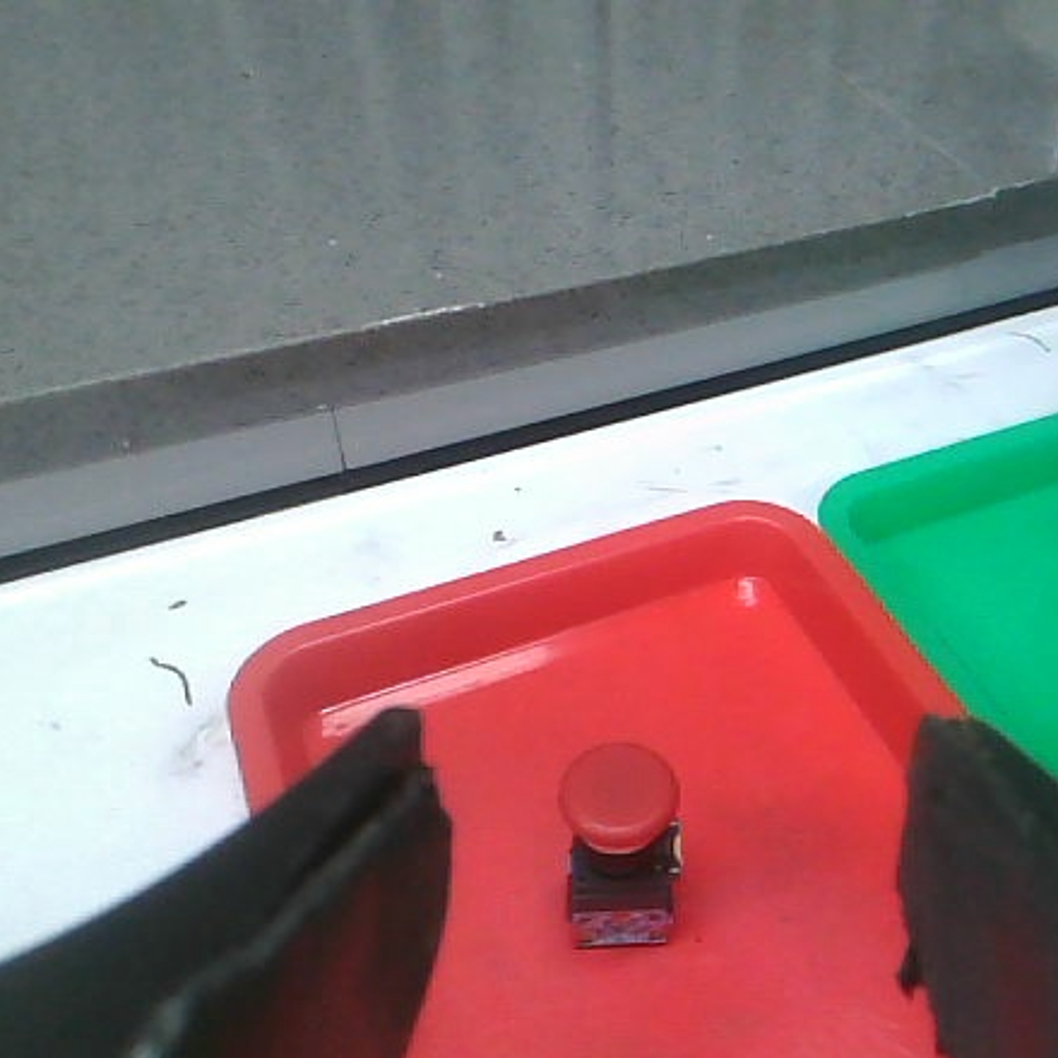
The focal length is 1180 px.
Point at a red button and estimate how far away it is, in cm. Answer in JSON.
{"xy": [621, 787], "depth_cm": 37.5}
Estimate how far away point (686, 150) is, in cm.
63.6
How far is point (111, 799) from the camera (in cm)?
46.0
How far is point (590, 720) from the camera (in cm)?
49.0
